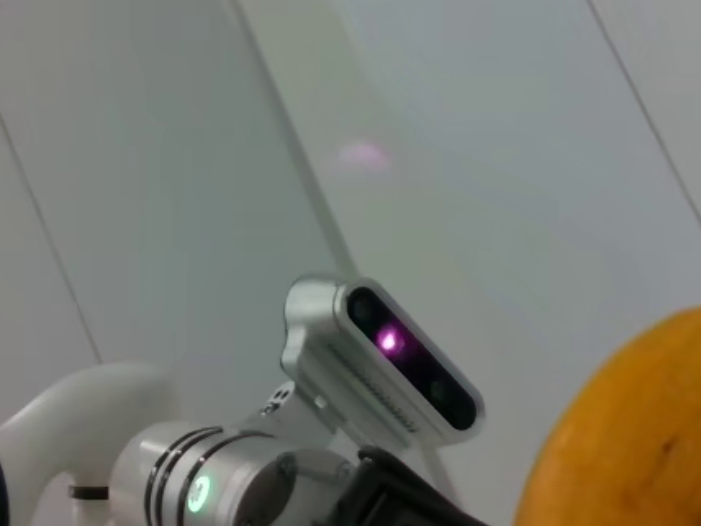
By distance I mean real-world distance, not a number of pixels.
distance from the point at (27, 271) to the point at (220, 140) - 32 cm
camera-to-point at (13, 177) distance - 138 cm
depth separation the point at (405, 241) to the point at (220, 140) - 34 cm
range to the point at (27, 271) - 136 cm
